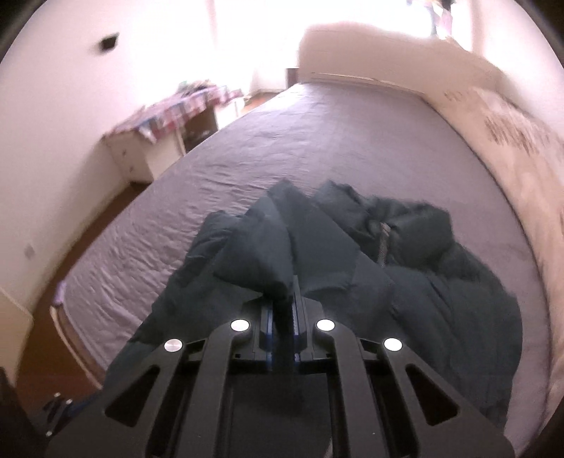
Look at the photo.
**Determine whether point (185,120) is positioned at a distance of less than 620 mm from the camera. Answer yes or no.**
no

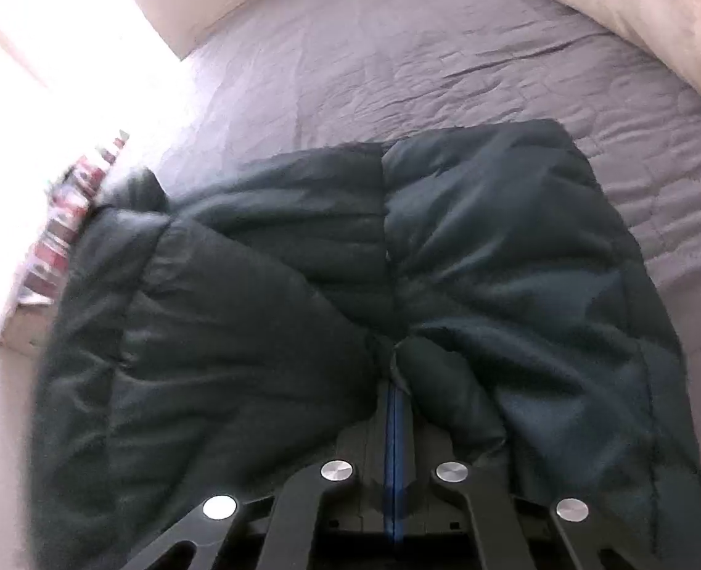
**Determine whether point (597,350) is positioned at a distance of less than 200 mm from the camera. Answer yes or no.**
yes

